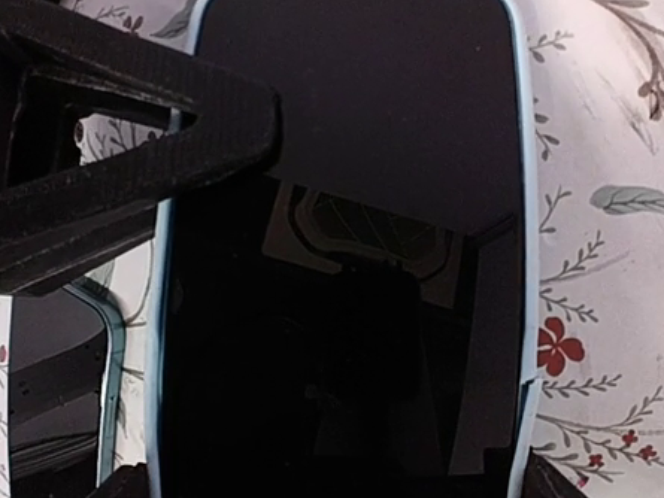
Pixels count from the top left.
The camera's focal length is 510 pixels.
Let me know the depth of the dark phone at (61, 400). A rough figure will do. 18 cm, roughly.
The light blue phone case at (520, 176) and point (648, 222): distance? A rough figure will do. It comes to 4 cm.
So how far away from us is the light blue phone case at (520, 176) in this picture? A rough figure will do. Depth: 10 cm.
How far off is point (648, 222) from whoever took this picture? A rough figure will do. Point (648, 222) sits about 10 cm away.
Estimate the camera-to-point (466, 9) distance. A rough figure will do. Point (466, 9) sits about 10 cm away.
